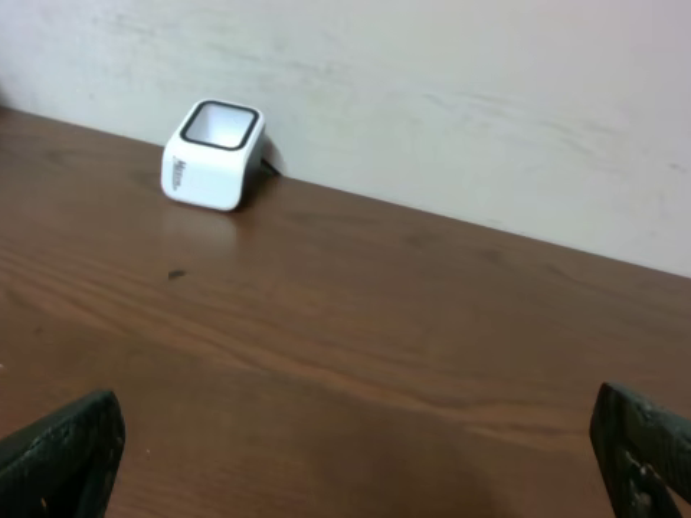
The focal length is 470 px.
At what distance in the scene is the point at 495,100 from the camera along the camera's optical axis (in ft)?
1.735

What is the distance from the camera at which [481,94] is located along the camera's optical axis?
1.737 ft

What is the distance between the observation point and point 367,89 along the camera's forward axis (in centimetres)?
55.1

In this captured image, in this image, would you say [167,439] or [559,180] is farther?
[559,180]

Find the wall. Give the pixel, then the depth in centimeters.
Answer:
(468, 87), 52.8 centimeters

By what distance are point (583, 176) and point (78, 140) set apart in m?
0.633

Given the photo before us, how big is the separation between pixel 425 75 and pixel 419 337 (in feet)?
1.020

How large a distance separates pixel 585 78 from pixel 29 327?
22.26 inches

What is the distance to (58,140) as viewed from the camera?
0.591m

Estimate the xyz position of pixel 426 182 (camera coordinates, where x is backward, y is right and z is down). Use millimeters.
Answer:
(-591, 103, -98)

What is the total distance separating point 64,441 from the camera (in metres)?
0.077

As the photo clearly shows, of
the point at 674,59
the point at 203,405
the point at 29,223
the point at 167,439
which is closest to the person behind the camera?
the point at 167,439

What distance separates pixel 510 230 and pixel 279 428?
1.394ft

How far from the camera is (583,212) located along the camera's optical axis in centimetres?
57.1

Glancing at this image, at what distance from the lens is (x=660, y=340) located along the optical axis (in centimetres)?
45.7

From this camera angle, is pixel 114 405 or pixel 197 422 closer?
pixel 114 405

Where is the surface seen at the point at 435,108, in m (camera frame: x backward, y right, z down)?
(-0.547, 0.106, -0.177)

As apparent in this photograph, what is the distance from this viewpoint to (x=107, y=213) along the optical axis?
18.31 inches
